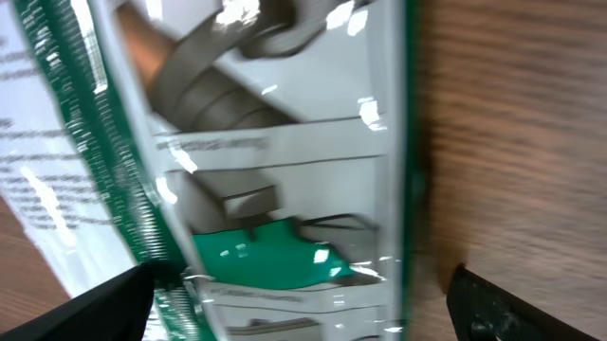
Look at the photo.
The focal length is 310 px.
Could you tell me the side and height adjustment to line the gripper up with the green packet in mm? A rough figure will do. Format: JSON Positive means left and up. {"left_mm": 15, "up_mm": 56}
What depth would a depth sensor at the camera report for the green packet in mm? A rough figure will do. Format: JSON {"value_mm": 66}
